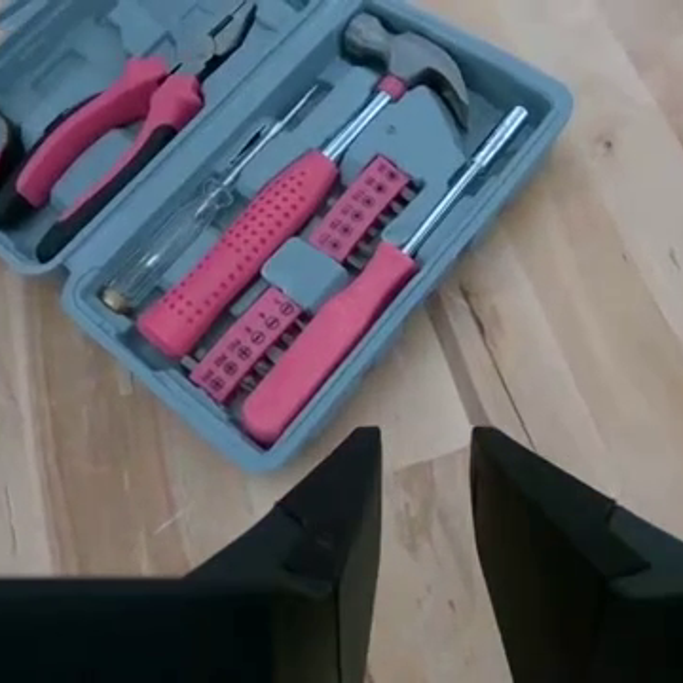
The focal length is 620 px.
Question: right or left: where does the case seen at (55,59) have to go to get to the hammer seen at (175,323)?
Answer: right

Question: If the gripper has to reach the case seen at (55,59), which way should it move vertically in the image, up or down?
Answer: up

Question: From what you can see on screen, is the hammer seen at (175,323) up or down from the case seen at (55,59)?
Answer: down

Question: Would going 17 centimetres forward take the gripper's fingertips beyond the hammer seen at (175,323)? True or false?
Answer: True

